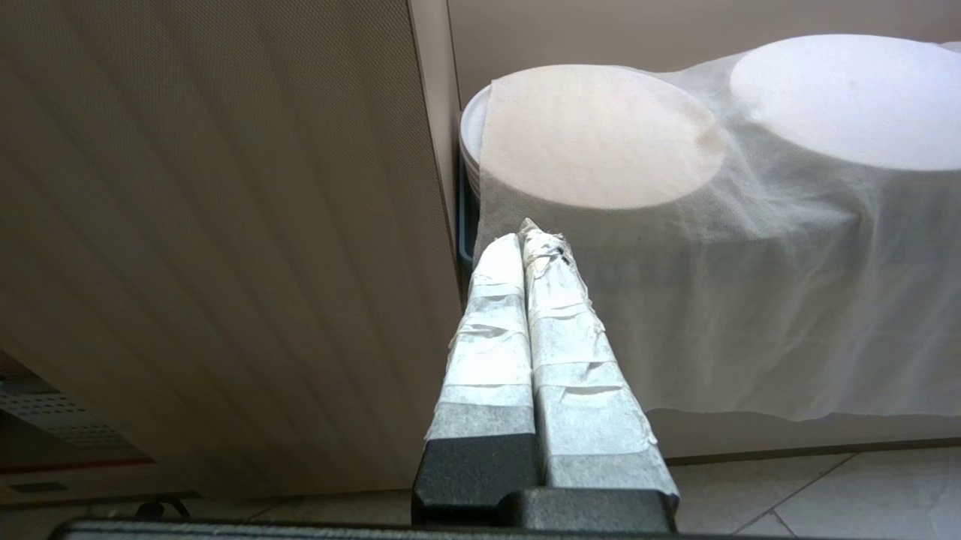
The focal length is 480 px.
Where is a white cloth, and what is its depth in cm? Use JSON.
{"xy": [751, 300], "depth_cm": 41.7}
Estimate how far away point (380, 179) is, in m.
0.304
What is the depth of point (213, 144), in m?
0.284
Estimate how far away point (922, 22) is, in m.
0.585
